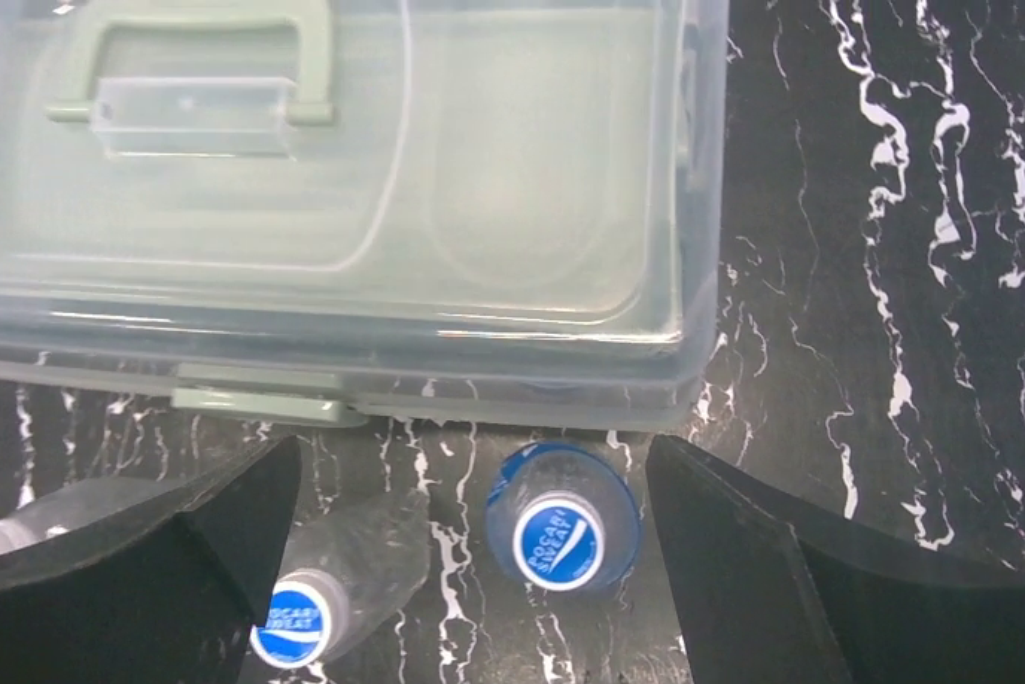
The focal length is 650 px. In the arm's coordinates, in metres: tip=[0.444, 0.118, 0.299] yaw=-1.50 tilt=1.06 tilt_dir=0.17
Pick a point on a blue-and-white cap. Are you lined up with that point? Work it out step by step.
Blue-and-white cap: pixel (560, 537)
Going straight down, the gripper lands at: (522, 460)
Offset right in the image ≈ 0.016 m
Offset up in the image ≈ -0.026 m
Image right, in the arm's axes = (cos(yaw), sin(yaw)) = (cos(-1.50), sin(-1.50)) = (0.071, -0.997)
Image up, in the arm's axes = (-sin(yaw), cos(yaw)) = (0.997, 0.071)
Move = offset right × image right + offset up × image up = 0.016 × (0.071, -0.997) + (-0.026) × (0.997, 0.071) = (-0.025, -0.018) m
New position = tip + move = (0.444, 0.118) + (-0.025, -0.018) = (0.419, 0.100) m
Length of the move = √((-0.025)² + (-0.018)²) = 0.031 m
Lined up (within 0.02 m)? 0.031 ≥ 0.02, so no
